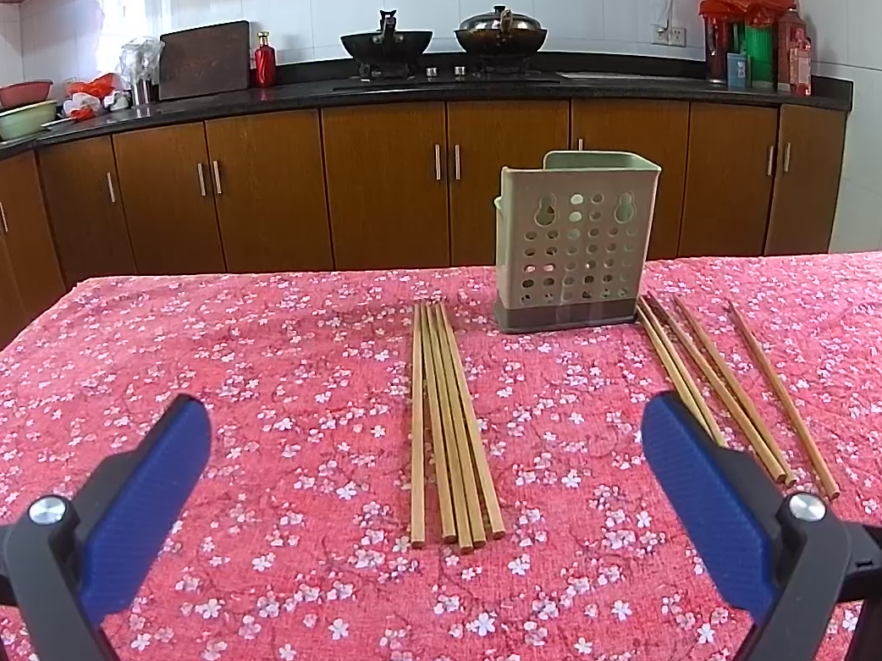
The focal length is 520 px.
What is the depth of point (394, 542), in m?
0.238
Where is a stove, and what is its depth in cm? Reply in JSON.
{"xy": [444, 78], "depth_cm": 159.6}
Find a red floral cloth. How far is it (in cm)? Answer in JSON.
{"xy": [305, 636], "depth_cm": 18.3}
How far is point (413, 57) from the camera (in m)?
1.655
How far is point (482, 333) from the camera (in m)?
0.436
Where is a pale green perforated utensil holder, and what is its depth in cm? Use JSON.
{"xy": [572, 246], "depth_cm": 41.0}
